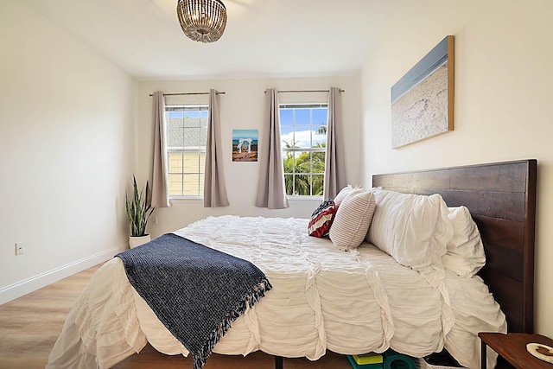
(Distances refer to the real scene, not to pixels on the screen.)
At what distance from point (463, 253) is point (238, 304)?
113cm

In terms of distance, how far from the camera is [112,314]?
1438mm

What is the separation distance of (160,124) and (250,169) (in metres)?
1.54

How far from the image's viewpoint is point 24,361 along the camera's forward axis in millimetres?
1658

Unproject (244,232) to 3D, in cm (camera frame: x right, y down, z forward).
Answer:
(-27, 40, 243)

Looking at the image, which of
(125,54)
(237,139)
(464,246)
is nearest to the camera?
(464,246)

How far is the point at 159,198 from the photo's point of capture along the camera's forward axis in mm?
4430

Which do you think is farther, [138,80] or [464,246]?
[138,80]

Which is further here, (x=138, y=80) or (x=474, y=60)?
(x=138, y=80)

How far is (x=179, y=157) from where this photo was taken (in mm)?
4648

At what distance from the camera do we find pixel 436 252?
1.48 metres

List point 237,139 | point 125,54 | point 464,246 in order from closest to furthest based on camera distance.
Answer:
point 464,246 < point 125,54 < point 237,139

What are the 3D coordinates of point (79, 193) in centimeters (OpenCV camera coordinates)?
(-229, 10, 336)

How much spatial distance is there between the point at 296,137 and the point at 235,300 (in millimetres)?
3417

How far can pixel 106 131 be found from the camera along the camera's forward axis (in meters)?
3.85

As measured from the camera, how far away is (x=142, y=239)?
13.8ft

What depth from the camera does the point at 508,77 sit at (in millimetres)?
1323

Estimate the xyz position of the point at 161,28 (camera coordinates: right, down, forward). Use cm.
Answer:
(-120, -162, 301)

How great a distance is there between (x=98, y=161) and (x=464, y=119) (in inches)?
154

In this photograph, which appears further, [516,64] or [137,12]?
[137,12]

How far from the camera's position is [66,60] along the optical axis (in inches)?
124

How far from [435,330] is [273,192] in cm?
306

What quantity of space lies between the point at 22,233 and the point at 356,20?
12.3 feet
